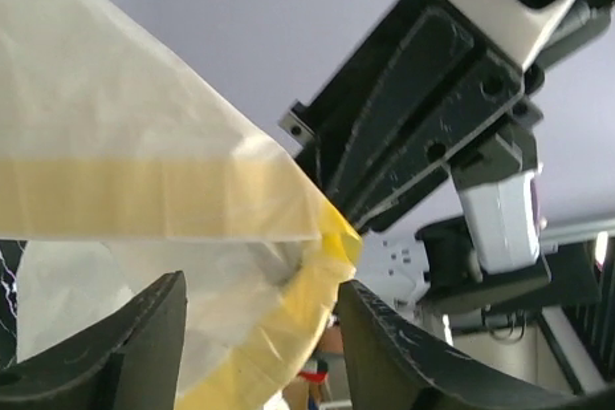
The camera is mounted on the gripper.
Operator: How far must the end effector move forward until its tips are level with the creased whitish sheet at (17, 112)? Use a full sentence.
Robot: The creased whitish sheet at (17, 112) lies ahead of the gripper tips, along the gripper axis, by 5.4 cm.
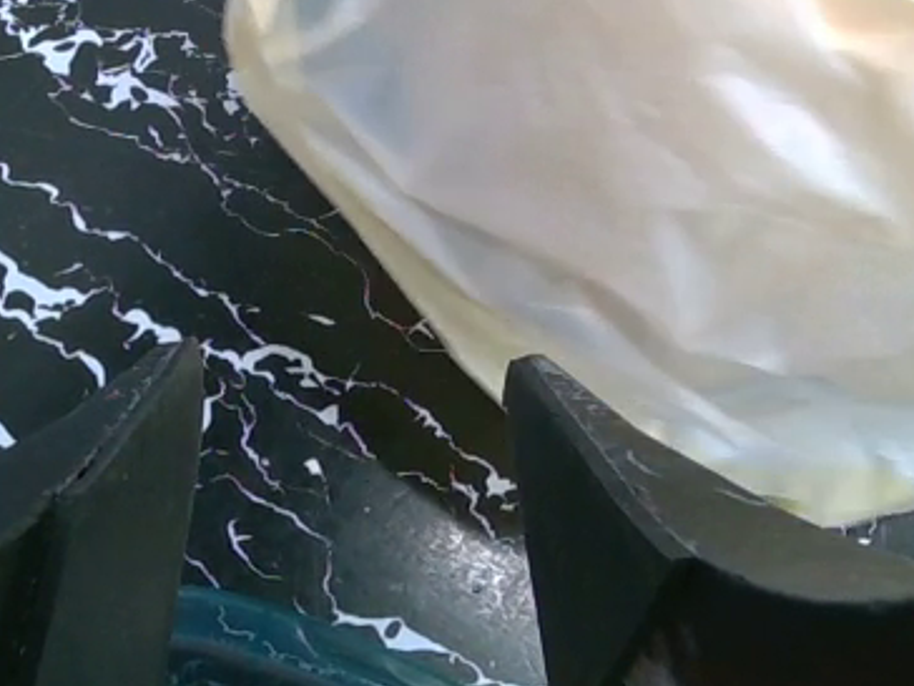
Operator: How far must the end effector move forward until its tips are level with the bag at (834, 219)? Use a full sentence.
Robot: The bag at (834, 219) lies ahead of the gripper tips, along the gripper axis, by 5.2 cm.
